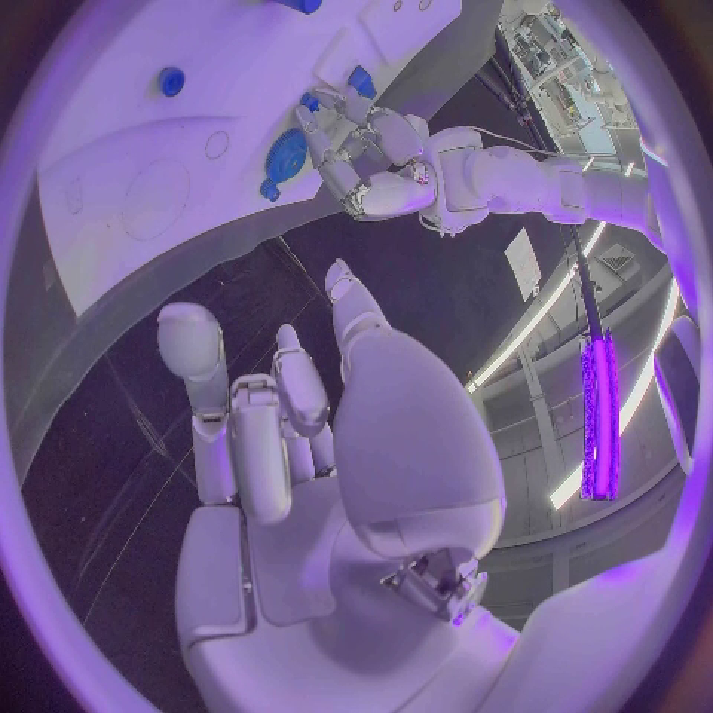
the point at x=266, y=303 camera distance ... 80 cm.
depth offset the point at x=514, y=375 relative to the point at x=223, y=173 ... 209 cm.
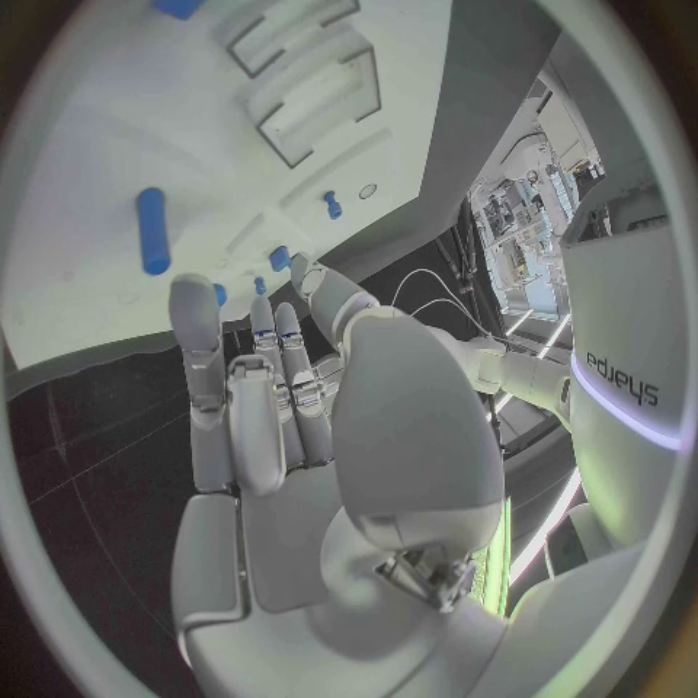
the point at x=362, y=194 camera distance ... 20 cm.
depth offset the point at x=464, y=237 relative to the point at x=500, y=384 ... 20 cm.
